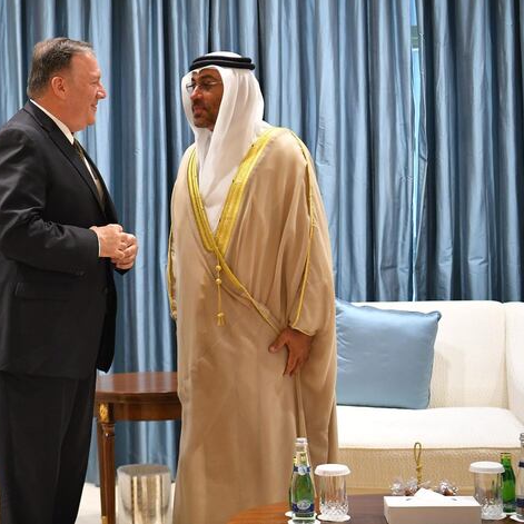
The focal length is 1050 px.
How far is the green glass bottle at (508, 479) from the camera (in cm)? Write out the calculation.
Opposite edges: (506, 452), (509, 513)
True span ≈ 14.0 cm
Span in pixels = √((509 - 506)² + (513 - 452)²) = 61 px
Depth = focal length × true span / span in pixels = 1050 × 14.0 / 61 = 241.0 cm
